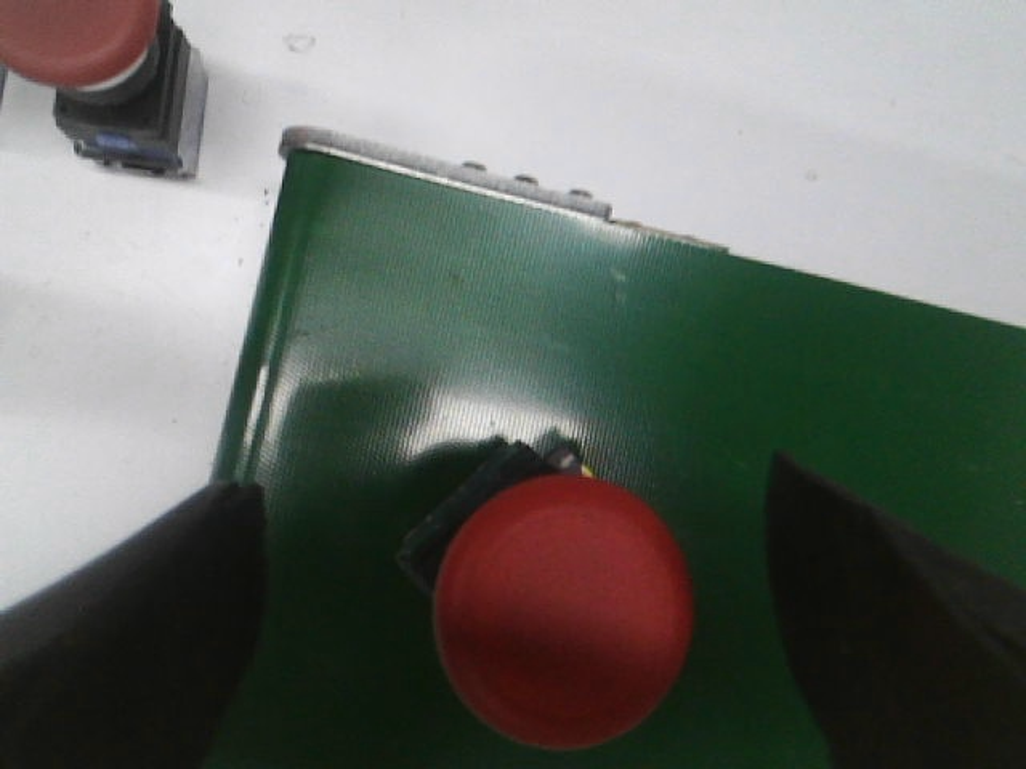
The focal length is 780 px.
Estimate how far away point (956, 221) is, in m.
0.292
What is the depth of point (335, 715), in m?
0.177
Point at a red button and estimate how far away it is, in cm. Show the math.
Position in the image: (565, 604)
Edge pixels: (435, 611), (691, 611)
Apparent span = 691 − 435 = 256 px
True span ≈ 3.8 cm
Distance = focal length × true span ÷ apparent span = 780 × 3.8 ÷ 256 = 11.6 cm
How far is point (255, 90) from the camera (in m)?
0.254
